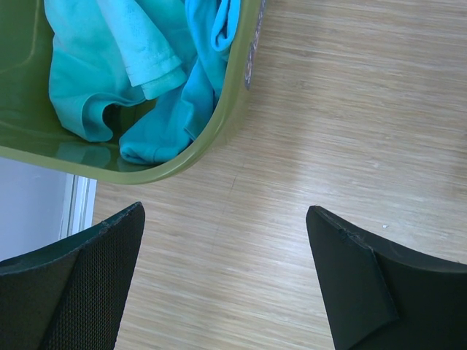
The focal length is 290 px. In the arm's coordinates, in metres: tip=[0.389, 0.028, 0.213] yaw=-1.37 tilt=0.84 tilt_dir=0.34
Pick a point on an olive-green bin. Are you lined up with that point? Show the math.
Olive-green bin: at (22, 109)
Where the gripper would land if it went straight down: (255, 183)
Error right in the image ≈ -0.238 m
Error up in the image ≈ 0.082 m
Image right, in the arm's axes = (cos(yaw), sin(yaw)) = (cos(-1.37), sin(-1.37)) = (0.199, -0.980)
Image up, in the arm's axes = (-sin(yaw), cos(yaw)) = (0.980, 0.199)
Move = error right × image right + error up × image up = -0.238 × (0.199, -0.980) + 0.082 × (0.980, 0.199) = (0.033, 0.250) m
New position = tip + move = (0.389, 0.028) + (0.033, 0.250) = (0.422, 0.278) m
Distance to move = √(0.033² + 0.250²) = 0.252 m
Lined up (within 0.02 m)? 0.252 ≥ 0.02, so no
